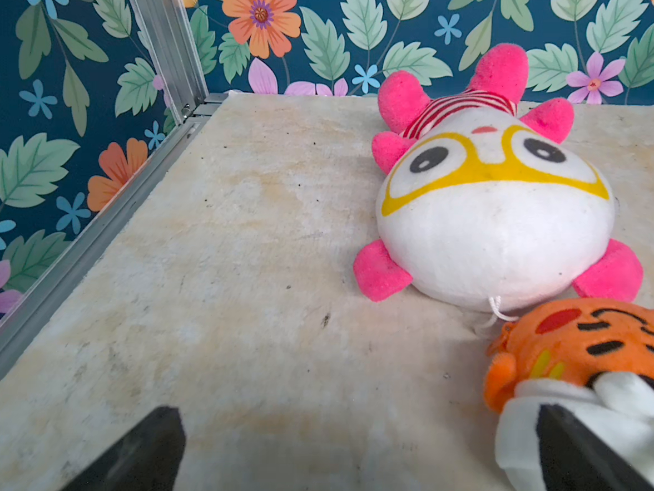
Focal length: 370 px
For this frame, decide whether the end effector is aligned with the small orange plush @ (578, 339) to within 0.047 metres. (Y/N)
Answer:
N
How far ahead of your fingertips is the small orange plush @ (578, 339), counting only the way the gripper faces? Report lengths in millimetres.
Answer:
49 millimetres
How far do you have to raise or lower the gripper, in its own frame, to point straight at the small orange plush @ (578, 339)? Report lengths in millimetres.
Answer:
down by 22 millimetres
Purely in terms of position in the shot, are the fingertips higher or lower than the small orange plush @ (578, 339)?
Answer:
lower
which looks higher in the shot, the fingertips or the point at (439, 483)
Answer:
the fingertips
